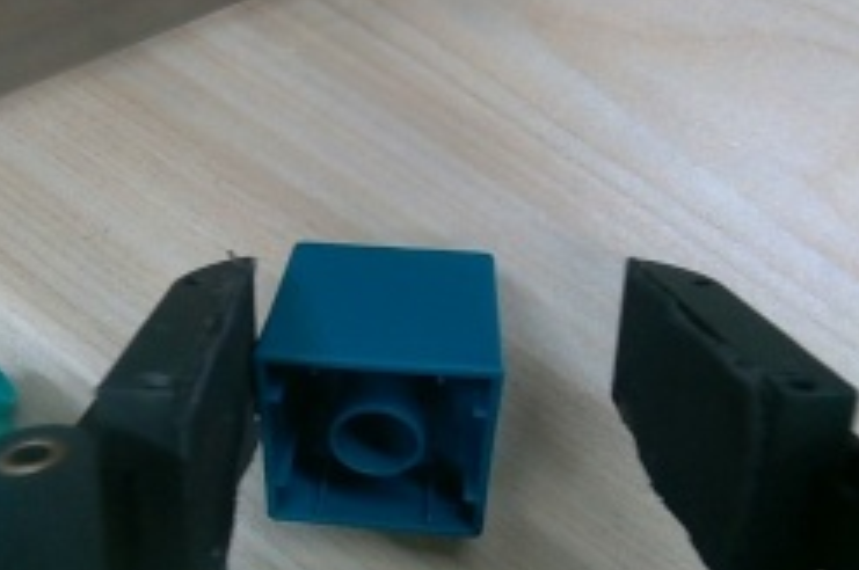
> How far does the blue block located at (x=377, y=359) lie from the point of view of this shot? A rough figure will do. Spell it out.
Eight centimetres.
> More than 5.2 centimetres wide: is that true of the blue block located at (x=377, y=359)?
No.
